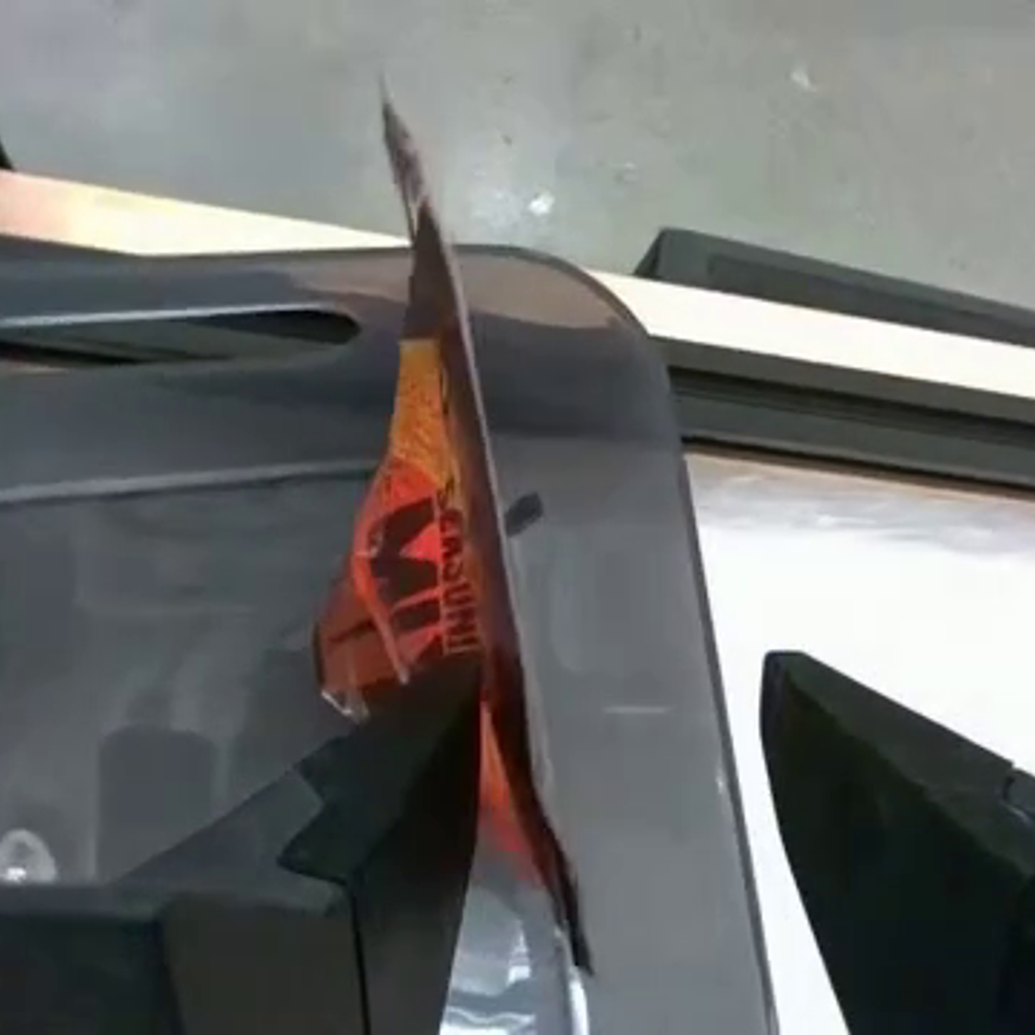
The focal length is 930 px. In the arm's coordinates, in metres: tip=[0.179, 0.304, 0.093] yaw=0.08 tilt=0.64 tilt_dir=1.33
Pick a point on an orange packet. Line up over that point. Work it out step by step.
Orange packet: pixel (432, 587)
Where the gripper would land: (581, 700)
Gap right in the image ≈ -0.021 m
Gap up in the image ≈ 0.015 m
Image right, in the arm's axes = (cos(yaw), sin(yaw)) = (cos(0.08), sin(0.08)) = (0.997, 0.080)
Image up, in the arm's axes = (-sin(yaw), cos(yaw)) = (-0.080, 0.997)
Move = gap right × image right + gap up × image up = -0.021 × (0.997, 0.080) + 0.015 × (-0.080, 0.997) = (-0.022, 0.013) m
Target = tip + move = (0.179, 0.304) + (-0.022, 0.013) = (0.157, 0.317) m
Distance to move = √((-0.022)² + 0.013²) = 0.026 m
Lined up before the move (within 0.02 m)? 0.026 ≥ 0.02, so no
